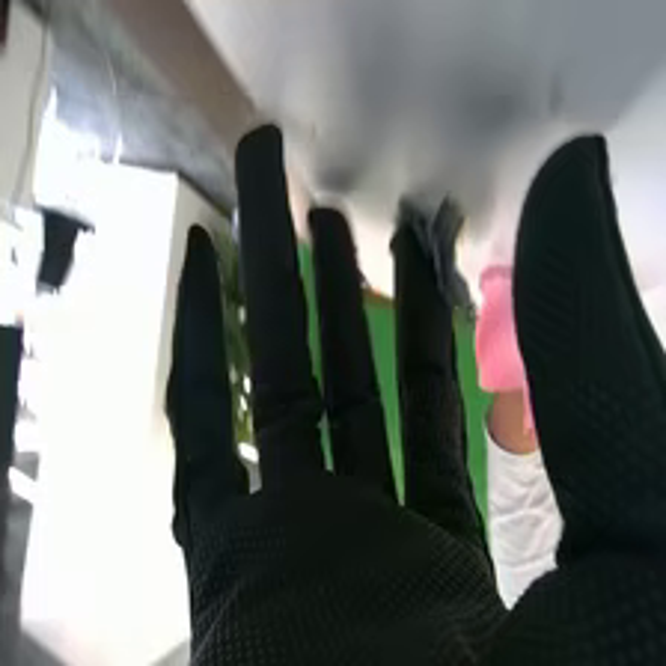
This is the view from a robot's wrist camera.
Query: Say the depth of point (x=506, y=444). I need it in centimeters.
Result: 57.2 centimeters
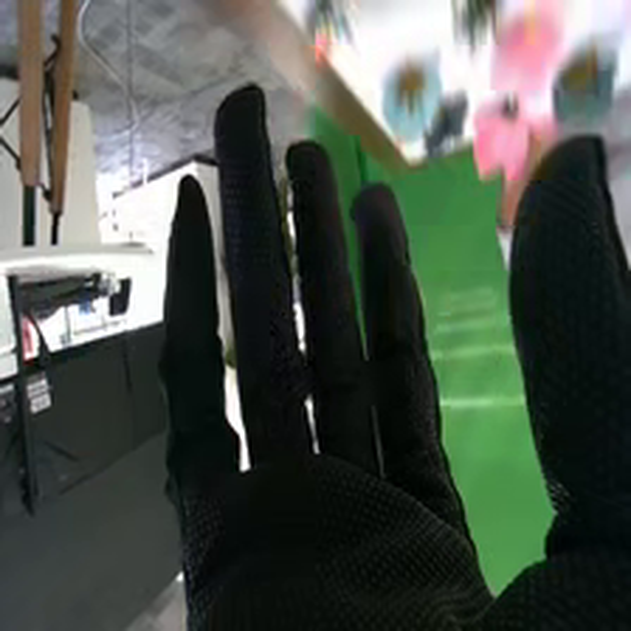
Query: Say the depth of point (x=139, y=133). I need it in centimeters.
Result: 191.6 centimeters
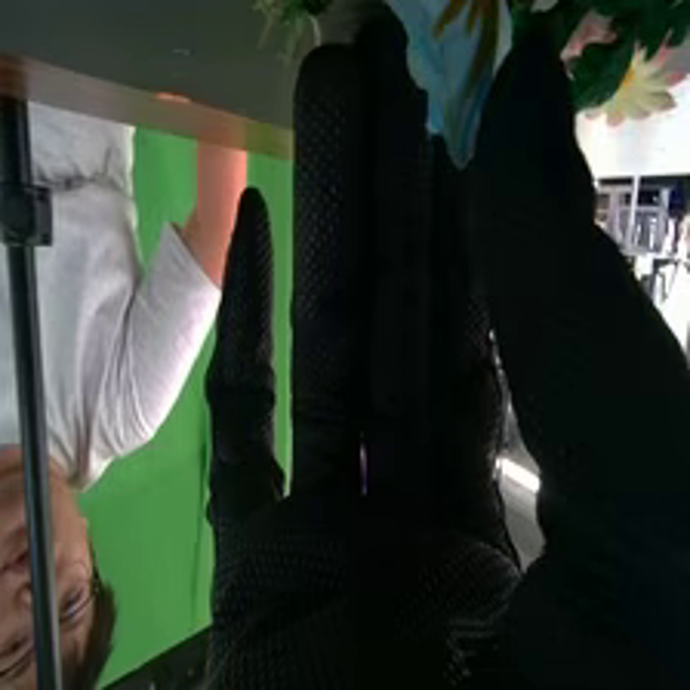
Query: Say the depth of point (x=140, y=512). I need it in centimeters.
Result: 128.7 centimeters
